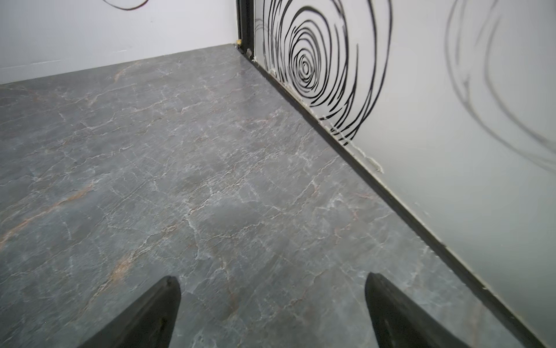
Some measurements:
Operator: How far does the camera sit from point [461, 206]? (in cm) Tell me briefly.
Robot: 19.9 centimeters, roughly.
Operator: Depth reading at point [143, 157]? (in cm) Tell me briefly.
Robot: 23.2 centimeters, roughly.
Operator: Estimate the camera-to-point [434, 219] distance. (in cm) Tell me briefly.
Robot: About 22.4 centimeters from the camera.
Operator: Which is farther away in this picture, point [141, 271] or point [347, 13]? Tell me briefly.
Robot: Probably point [347, 13].
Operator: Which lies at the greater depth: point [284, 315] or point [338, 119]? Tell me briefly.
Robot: It would be point [338, 119].
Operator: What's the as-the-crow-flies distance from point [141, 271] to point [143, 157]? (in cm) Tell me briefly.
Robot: Looks like 12.5 centimeters.
